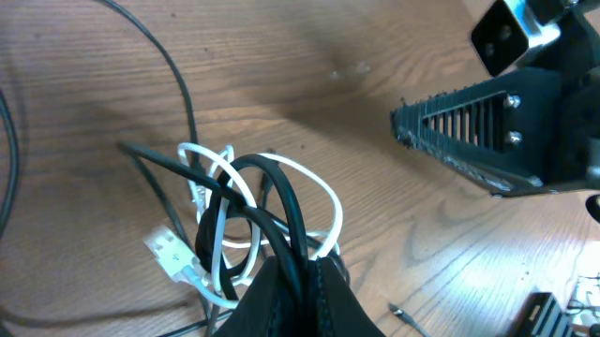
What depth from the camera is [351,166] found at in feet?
1.222

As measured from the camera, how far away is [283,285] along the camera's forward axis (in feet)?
0.269

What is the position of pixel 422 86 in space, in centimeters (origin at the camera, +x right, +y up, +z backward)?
(20.3, 14.0, -51.4)

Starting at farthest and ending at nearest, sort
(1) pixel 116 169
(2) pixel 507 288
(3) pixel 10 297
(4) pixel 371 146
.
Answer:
(2) pixel 507 288, (4) pixel 371 146, (1) pixel 116 169, (3) pixel 10 297

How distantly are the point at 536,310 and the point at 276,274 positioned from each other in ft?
1.726

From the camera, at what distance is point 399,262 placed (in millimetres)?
357

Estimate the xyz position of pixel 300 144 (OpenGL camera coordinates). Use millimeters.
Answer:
(-2, 28, -346)

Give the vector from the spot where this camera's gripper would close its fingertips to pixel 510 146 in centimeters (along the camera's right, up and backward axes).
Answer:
(10.5, 4.5, -5.6)

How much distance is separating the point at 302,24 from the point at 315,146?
7.28 inches

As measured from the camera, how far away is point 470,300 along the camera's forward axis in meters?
0.393

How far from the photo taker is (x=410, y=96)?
486mm

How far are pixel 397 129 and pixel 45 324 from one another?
0.252m

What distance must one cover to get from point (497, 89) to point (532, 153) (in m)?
0.038

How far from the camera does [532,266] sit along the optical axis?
0.490 m

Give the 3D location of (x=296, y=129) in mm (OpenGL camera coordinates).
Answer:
(-7, 45, -351)

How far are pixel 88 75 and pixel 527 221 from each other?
2.180 feet

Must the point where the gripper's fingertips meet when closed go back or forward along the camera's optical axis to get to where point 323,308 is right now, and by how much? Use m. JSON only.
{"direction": "back", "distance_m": 0.028}

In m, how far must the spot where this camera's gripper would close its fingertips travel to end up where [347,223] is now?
0.252

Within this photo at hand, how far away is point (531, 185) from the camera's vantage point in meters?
0.150

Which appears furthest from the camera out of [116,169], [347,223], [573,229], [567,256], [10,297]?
[573,229]

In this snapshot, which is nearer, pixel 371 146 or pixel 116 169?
pixel 116 169

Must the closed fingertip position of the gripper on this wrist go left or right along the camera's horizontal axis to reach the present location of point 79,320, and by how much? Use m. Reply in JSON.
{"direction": "left", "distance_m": 0.150}

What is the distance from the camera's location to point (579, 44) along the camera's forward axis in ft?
0.529

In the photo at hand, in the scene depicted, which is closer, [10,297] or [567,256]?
[10,297]

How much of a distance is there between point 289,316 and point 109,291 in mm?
200

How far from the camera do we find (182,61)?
30.9 centimetres
